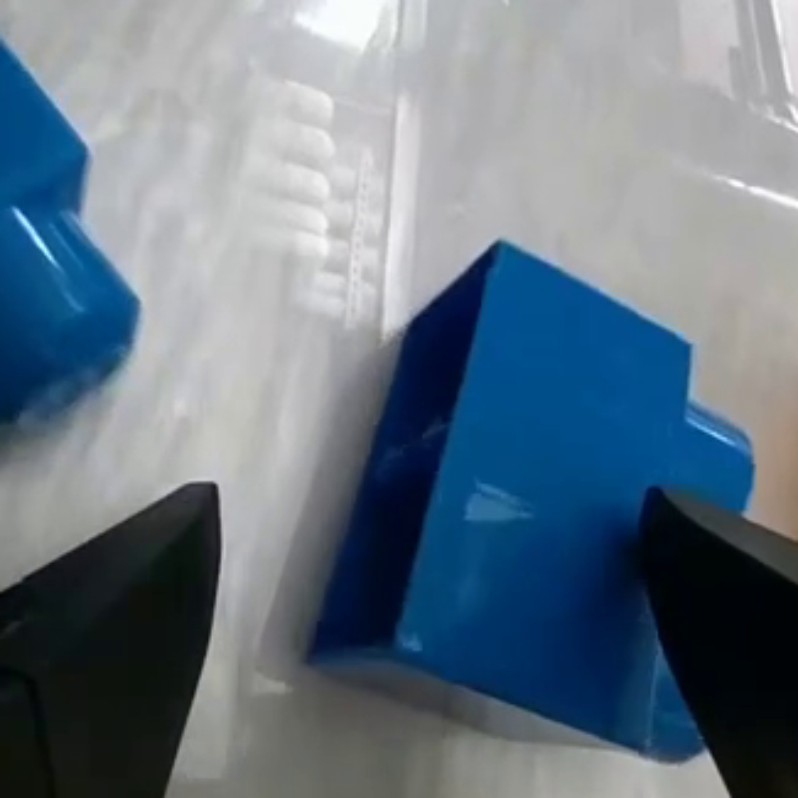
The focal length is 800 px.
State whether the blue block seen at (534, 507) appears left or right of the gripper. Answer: right
